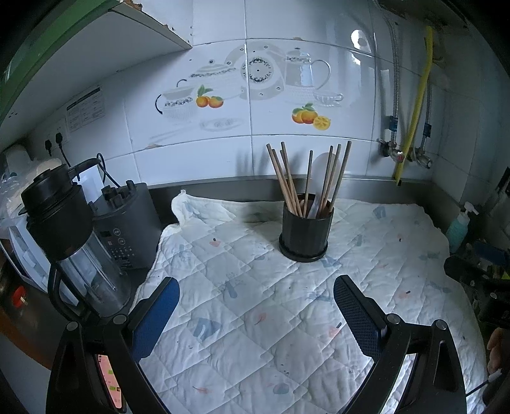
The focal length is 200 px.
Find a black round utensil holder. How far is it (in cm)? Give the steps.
Pixel: (303, 238)
Endpoints: (282, 230), (328, 237)
Size in pixels = √((328 - 282)² + (237 - 230)²) = 47 px
True size ≈ 9.6 cm
Distance = focal length · true size / size in pixels = 200 · 9.6 / 47 = 40.9 cm
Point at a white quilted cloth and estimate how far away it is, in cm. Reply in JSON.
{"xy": [257, 337], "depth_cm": 27.5}
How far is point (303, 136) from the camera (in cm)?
44.6
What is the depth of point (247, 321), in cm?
30.0
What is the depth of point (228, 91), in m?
0.377
